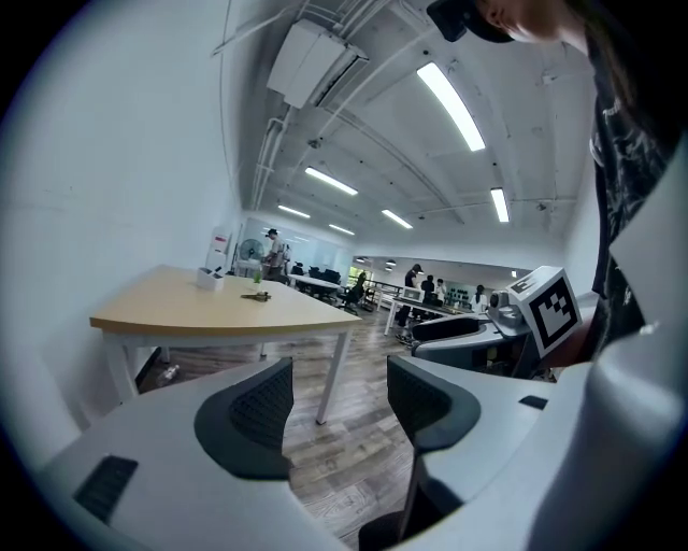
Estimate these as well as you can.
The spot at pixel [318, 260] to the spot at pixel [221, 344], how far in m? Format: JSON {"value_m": 5.07}
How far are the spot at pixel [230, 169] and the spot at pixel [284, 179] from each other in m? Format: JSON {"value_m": 2.79}
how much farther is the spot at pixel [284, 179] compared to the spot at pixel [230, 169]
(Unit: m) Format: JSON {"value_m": 2.46}
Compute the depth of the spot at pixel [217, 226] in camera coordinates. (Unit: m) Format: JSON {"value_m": 2.49}
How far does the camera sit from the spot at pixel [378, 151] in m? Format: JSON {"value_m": 2.88}
